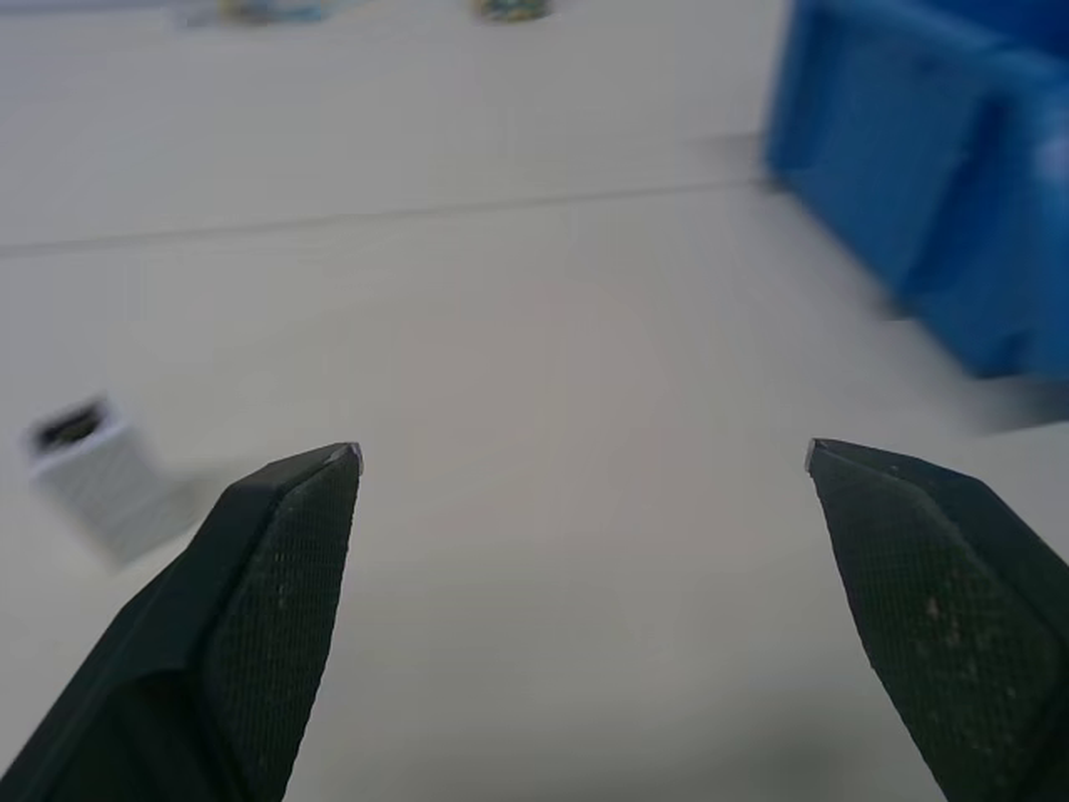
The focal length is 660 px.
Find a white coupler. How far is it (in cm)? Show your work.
Location: (96, 480)
Edge pixels: (49, 416), (169, 538)
Span in pixels = √((169 - 49)² + (538 - 416)²) = 171 px
Physical span ≈ 3.9 cm
Distance from the camera = focal length × physical span / span in pixels = 660 × 3.9 / 171 = 15.1 cm
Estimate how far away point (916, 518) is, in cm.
7.4
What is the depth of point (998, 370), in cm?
18.7
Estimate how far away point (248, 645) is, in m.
0.064
